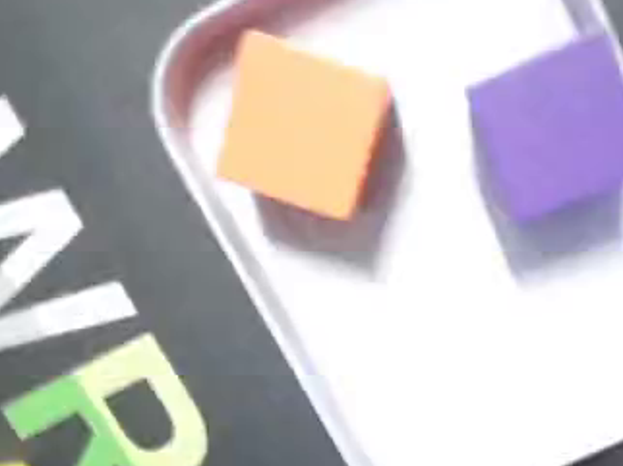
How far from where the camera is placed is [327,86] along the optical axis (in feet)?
0.363

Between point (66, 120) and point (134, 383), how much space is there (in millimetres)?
54

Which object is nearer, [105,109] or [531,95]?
[531,95]

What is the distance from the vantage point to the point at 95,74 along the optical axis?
14.1cm

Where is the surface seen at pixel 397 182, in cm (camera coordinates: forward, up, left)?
(13.3, 1.0, -1.7)

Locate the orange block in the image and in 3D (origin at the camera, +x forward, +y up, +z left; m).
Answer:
[304,126], at (0.112, 0.017, 0.001)

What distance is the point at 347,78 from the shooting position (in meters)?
0.110

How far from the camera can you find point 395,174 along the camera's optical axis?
133 millimetres

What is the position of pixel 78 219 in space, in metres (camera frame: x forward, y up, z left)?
(0.145, 0.002, 0.046)

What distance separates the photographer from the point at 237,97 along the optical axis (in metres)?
0.113

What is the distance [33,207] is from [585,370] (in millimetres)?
117

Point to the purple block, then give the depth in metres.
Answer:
[563, 126], 0.103 metres

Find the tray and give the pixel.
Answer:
[496, 360]

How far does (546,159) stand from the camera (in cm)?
10.4

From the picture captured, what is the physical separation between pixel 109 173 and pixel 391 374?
69 millimetres

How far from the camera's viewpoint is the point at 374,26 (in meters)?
0.131

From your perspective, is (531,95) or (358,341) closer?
(531,95)

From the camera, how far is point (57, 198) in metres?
0.145
